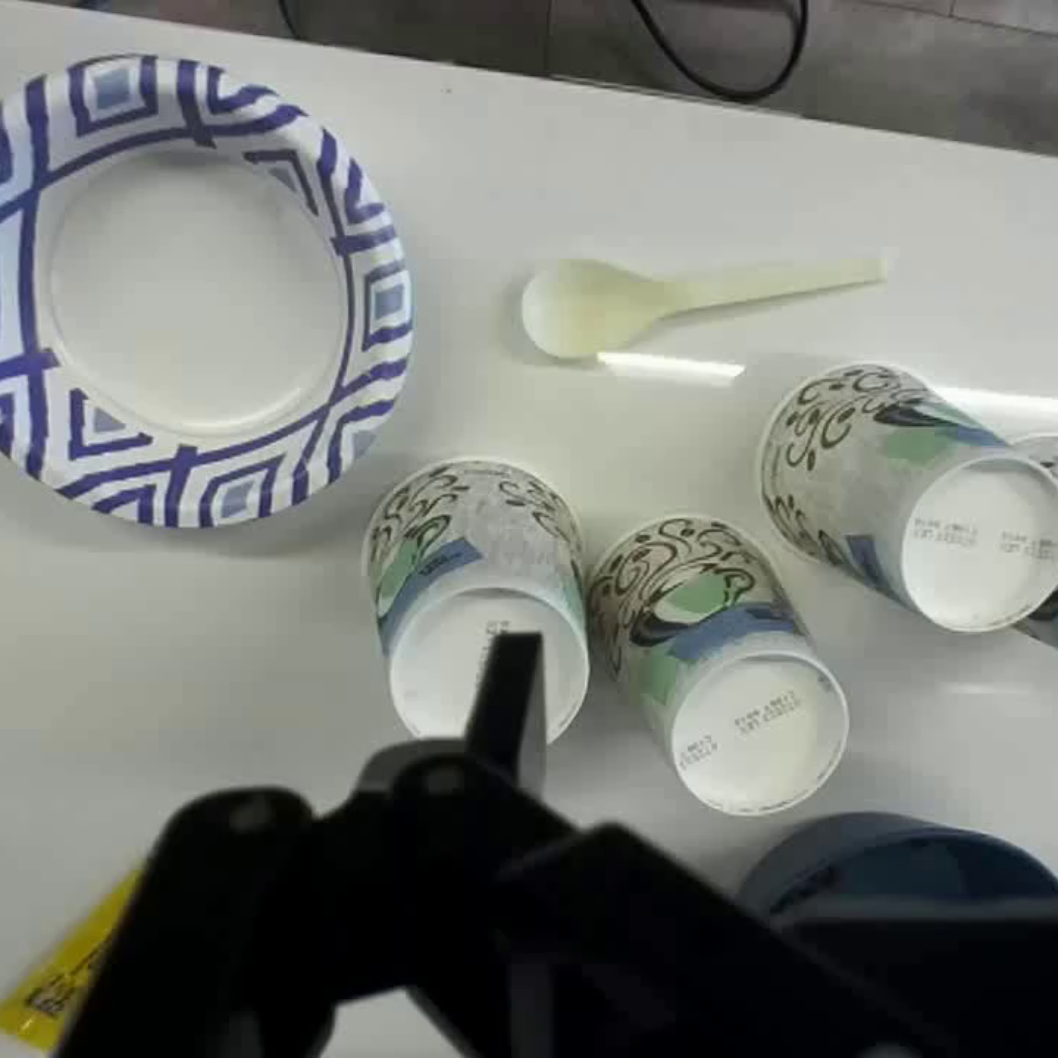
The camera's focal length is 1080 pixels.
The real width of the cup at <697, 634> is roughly 0.06 m.
